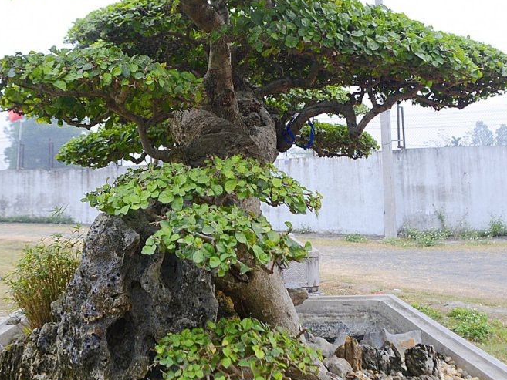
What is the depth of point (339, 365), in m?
3.994
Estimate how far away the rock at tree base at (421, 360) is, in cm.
416.4
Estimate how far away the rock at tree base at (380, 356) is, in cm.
437.9
